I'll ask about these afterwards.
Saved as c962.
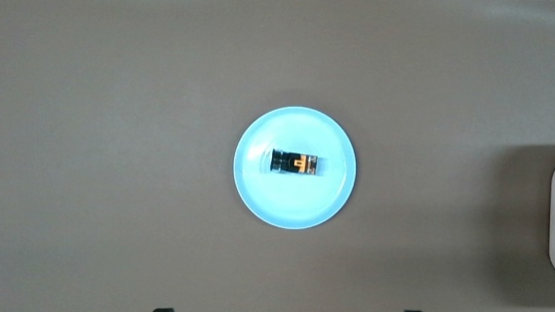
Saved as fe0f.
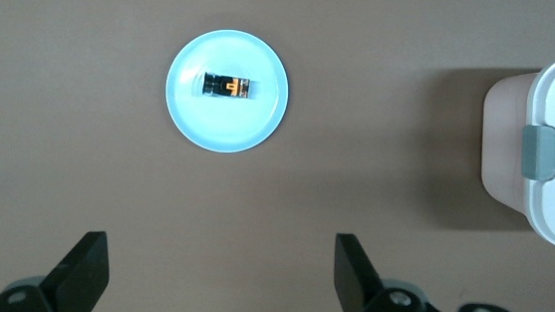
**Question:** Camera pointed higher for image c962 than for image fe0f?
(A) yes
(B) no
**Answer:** A

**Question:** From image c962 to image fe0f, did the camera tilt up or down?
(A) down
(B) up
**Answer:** A

